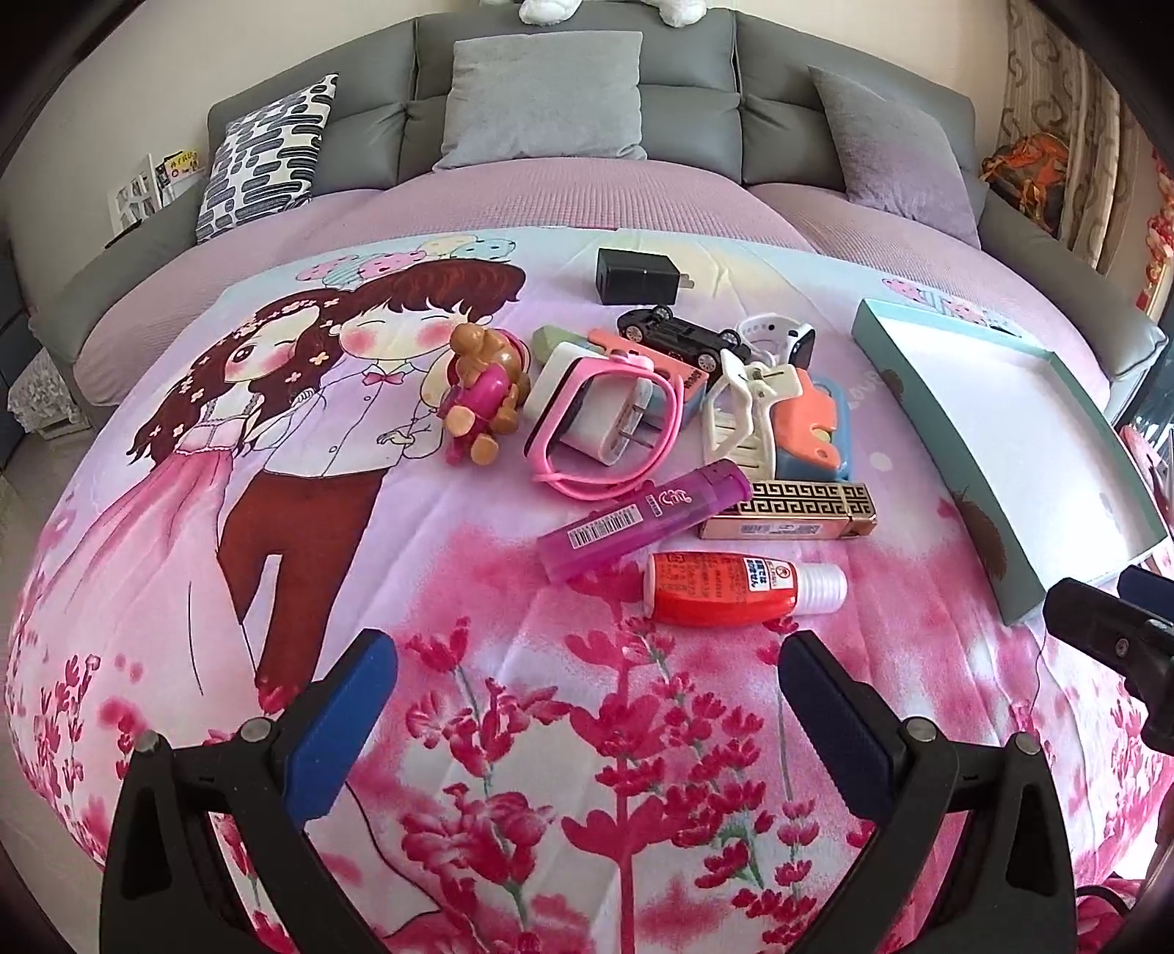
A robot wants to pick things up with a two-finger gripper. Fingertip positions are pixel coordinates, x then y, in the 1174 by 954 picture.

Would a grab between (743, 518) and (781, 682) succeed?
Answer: No

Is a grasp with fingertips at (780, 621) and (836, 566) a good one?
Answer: No

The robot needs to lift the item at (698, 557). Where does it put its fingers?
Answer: [[627, 604], [849, 581]]

